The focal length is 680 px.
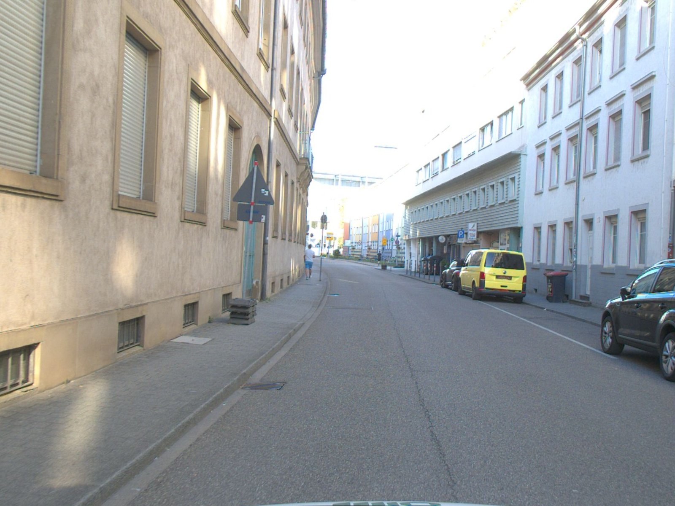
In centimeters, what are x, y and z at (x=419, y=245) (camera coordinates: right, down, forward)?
(771, -68, 6418)

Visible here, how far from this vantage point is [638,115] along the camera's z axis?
19.9 metres

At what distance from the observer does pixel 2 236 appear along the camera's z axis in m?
5.77

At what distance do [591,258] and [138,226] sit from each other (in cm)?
1765

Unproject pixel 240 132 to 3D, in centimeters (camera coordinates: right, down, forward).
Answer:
(-218, -258, 1529)

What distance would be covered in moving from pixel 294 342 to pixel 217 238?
2873mm

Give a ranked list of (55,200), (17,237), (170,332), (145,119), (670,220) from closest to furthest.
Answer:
(17,237) → (55,200) → (145,119) → (170,332) → (670,220)

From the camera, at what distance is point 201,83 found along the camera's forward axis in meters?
11.7

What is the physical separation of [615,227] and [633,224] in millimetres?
2110

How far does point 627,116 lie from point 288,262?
41.2 feet

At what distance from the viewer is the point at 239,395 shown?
7.47 m

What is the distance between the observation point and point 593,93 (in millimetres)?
24040

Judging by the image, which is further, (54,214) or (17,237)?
(54,214)

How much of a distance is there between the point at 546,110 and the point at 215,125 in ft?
70.5

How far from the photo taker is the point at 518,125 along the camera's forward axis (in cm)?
3438

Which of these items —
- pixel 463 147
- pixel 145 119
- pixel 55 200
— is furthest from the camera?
pixel 463 147

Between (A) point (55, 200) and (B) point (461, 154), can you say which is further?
(B) point (461, 154)

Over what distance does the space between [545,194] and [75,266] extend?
83.2 ft

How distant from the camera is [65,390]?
22.2 ft

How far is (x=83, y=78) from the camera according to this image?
7.09 m

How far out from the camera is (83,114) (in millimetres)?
7158

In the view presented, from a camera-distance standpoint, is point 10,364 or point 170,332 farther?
point 170,332

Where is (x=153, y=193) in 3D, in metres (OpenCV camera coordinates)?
(-2.57, -0.79, 9.55)
